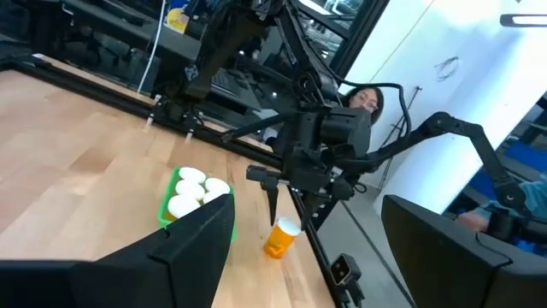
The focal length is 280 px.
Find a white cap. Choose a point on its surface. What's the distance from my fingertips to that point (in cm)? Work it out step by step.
Where the fingertips would meet: at (301, 205), depth ≈ 11.0 cm
White cap: at (189, 188), depth ≈ 43.5 cm
Forward = object depth − fingertip depth = 43.5 − 11.0 = 32.5 cm
Right of the fingertips ≈ -14.6 cm
Down from the fingertips ≈ 3.1 cm
Straight-line distance = √(forward² + right² + down²) = √(32.5² + (-14.6)² + 3.1²) = 35.8 cm
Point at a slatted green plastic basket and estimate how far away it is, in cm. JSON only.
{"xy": [169, 192], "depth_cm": 43.5}
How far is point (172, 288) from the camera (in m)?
0.064
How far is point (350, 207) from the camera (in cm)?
321.2
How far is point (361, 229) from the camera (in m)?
2.828
